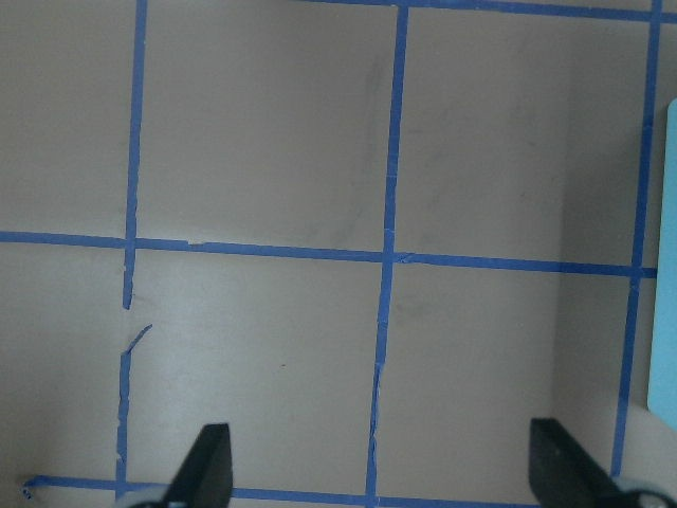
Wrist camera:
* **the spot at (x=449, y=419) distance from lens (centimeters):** 48
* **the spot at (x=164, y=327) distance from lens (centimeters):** 47
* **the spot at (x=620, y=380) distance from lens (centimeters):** 48
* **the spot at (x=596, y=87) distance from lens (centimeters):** 46
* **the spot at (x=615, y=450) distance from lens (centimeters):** 48
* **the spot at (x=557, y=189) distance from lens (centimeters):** 47
